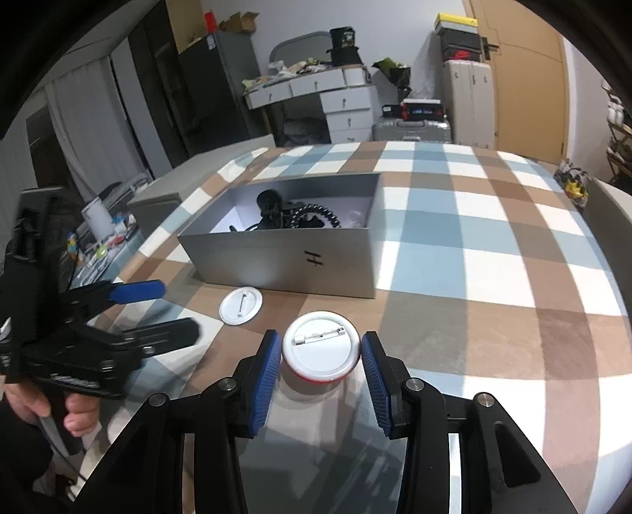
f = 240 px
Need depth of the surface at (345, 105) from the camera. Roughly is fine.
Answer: 1.37 m
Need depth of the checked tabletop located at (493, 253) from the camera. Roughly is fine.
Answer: 0.19 m
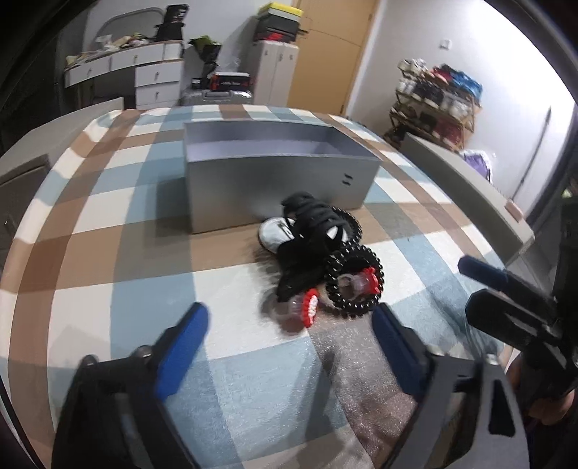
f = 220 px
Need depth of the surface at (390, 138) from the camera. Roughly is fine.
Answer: 1.53 m
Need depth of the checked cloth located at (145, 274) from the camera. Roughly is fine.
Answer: 0.13 m
